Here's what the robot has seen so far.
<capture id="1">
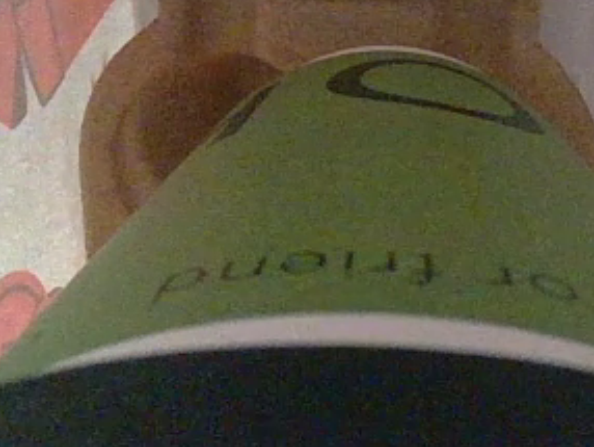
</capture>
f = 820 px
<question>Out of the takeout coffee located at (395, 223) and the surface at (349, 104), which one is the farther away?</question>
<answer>The surface at (349, 104) is the farther one.</answer>
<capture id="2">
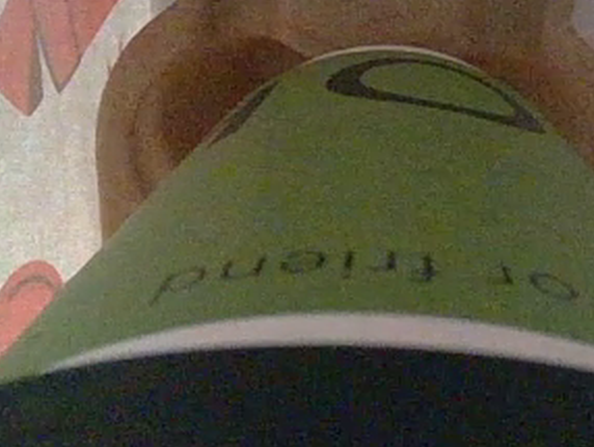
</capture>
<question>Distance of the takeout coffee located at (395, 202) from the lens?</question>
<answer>7.3 cm or so.</answer>
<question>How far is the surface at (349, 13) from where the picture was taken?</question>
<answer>14.5 cm.</answer>
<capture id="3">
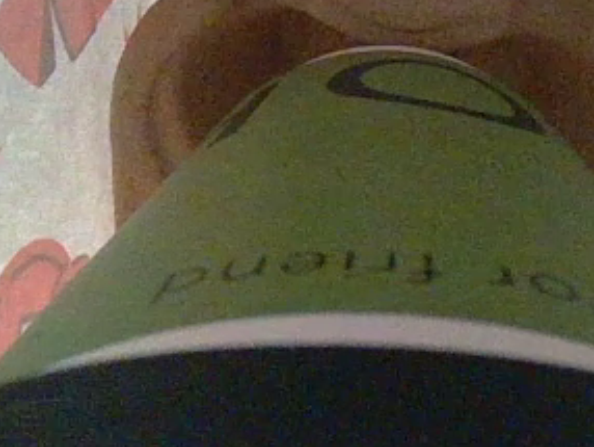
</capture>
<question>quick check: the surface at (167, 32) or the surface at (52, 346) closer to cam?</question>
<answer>Should be the surface at (52, 346).</answer>
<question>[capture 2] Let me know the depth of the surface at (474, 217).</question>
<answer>7.2 cm from the camera.</answer>
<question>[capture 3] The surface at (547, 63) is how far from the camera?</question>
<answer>Maybe 15.3 cm.</answer>
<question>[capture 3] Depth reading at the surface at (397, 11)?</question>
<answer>Somewhere near 14.7 cm.</answer>
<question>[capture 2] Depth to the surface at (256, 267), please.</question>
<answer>Approximately 6.5 cm.</answer>
